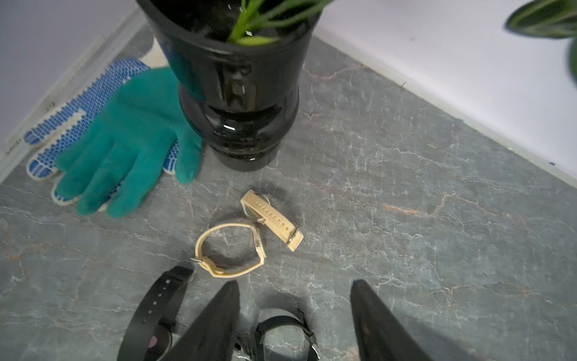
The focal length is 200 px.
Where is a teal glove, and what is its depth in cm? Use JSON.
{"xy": [125, 144], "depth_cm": 22.1}
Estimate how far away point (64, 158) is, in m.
0.207
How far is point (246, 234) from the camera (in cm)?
24.1
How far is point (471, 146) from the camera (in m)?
0.336
